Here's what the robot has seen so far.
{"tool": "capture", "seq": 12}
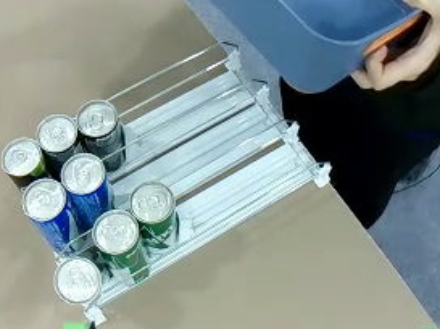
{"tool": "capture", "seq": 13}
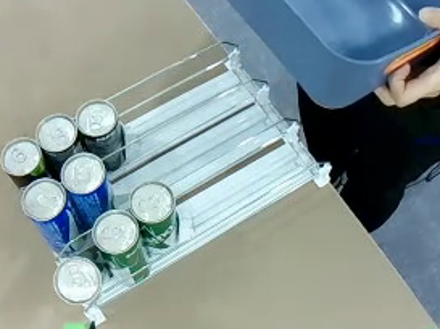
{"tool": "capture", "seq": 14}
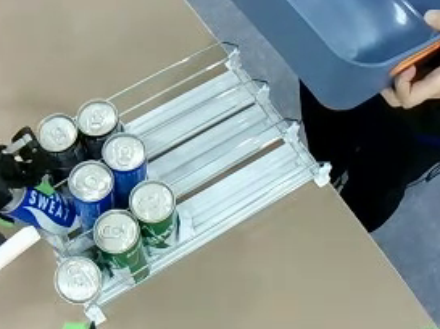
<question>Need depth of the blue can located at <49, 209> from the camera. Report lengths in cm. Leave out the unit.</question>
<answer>63.6</answer>
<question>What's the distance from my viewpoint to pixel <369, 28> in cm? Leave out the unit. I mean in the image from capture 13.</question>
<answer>62.5</answer>
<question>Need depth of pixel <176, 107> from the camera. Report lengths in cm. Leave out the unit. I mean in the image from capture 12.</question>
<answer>85.1</answer>
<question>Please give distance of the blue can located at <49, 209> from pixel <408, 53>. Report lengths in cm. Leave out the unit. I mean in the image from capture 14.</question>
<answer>41.8</answer>
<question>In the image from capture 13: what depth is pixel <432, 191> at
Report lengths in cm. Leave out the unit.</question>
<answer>180.2</answer>
